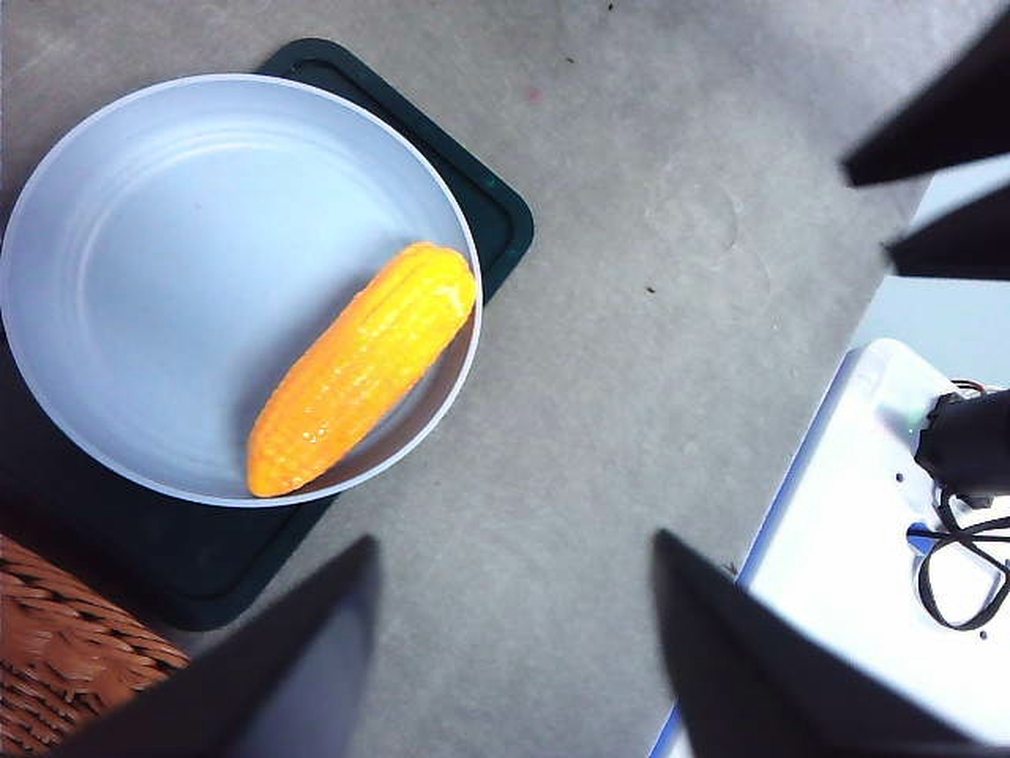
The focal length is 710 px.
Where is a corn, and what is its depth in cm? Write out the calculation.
Location: (365, 368)
Edge pixels: (249, 490), (461, 256)
Size in pixels = √((461 − 249)² + (490 − 256)²) = 316 px
Actual size ≈ 13.9 cm
Distance = focal length × actual size / size in pixels = 710 × 13.9 / 316 = 31.2 cm
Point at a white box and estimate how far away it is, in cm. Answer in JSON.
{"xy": [884, 506], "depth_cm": 43.4}
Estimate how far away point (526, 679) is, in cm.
35.1
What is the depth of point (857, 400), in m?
0.45
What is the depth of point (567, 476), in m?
0.38
